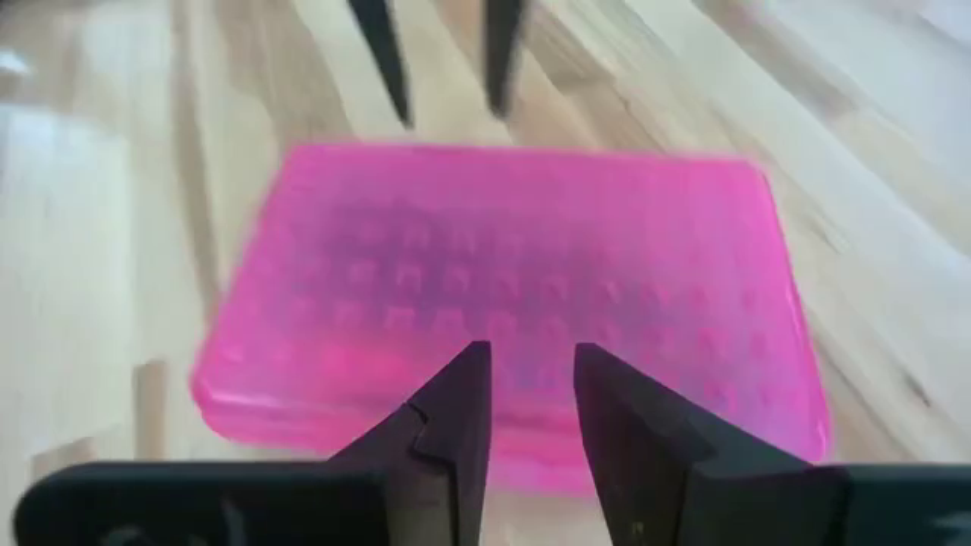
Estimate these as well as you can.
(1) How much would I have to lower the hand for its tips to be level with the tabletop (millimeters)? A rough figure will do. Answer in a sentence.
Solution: The tips are 109 mm up.
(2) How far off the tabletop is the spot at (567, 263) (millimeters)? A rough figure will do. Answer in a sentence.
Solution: It's 77 mm up.
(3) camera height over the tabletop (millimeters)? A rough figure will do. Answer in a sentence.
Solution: The camera is at 214 mm.
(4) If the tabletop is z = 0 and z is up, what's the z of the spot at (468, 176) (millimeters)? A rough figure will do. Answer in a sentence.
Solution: Its height is 74 mm.
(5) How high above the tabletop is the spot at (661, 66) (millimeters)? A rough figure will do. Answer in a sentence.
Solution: It's 0 mm up.
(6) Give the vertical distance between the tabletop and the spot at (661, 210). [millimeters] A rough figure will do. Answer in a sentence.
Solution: Its height is 75 mm.
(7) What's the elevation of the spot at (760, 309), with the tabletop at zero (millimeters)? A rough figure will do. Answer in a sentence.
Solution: It's 74 mm up.
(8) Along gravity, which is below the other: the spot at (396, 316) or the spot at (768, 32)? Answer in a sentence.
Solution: The spot at (768, 32) is lower.
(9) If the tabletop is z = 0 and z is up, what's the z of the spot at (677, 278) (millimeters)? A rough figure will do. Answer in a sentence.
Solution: Its height is 76 mm.
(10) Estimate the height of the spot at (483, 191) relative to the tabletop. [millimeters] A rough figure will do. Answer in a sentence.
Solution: It's 75 mm up.
